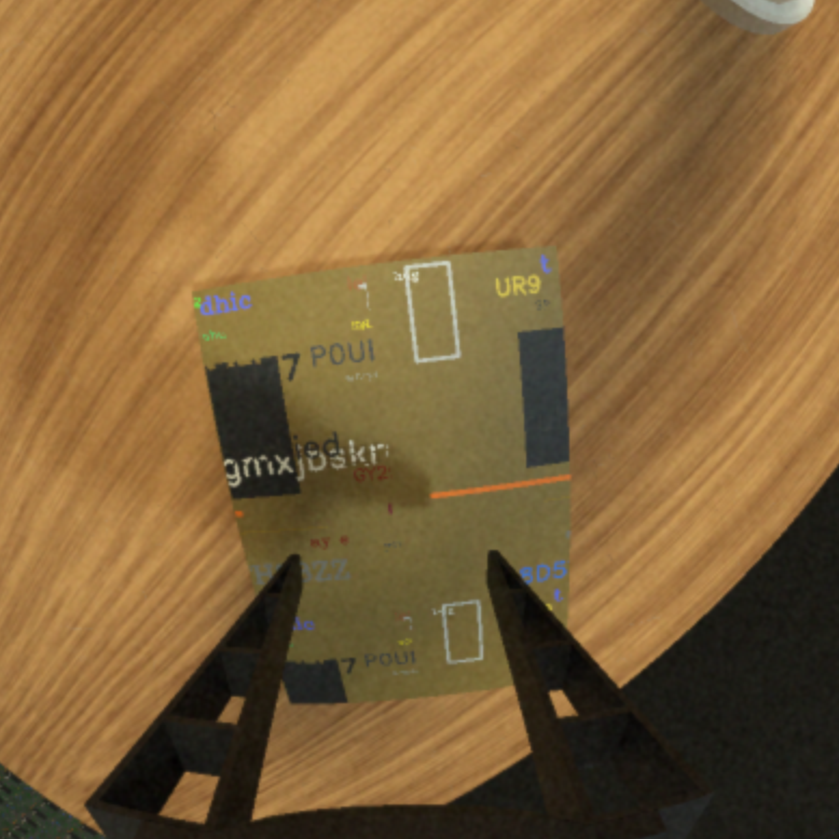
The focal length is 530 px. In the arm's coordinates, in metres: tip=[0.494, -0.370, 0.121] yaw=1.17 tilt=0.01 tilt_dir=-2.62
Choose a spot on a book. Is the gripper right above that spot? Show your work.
Book: pixel (395, 460)
Where the gripper would land: (394, 504)
Offset right in the image ≈ 0.001 m
Offset up in the image ≈ 0.019 m
Image right, in the arm's axes = (cos(yaw), sin(yaw)) = (cos(1.17), sin(1.17)) = (0.390, 0.921)
Image up, in the arm's axes = (-sin(yaw), cos(yaw)) = (-0.921, 0.390)
Move = offset right × image right + offset up × image up = 0.001 × (0.390, 0.921) + 0.019 × (-0.921, 0.390) = (-0.017, 0.008) m
New position = tip + move = (0.494, -0.370) + (-0.017, 0.008) = (0.477, -0.362) m
Distance to move = √((-0.017)² + 0.008²) = 0.019 m
Lined up (within 0.02 m)? 0.019 < 0.02, so yes
